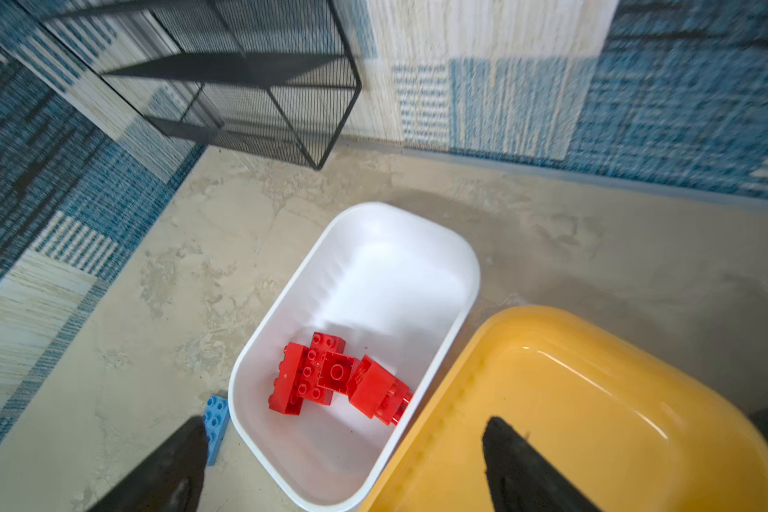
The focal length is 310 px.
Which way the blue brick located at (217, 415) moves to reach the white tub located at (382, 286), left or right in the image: right.
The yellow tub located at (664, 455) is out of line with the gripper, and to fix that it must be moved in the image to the left.
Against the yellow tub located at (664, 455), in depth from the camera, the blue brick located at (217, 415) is farther.
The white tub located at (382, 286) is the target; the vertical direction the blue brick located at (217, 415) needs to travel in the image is up.
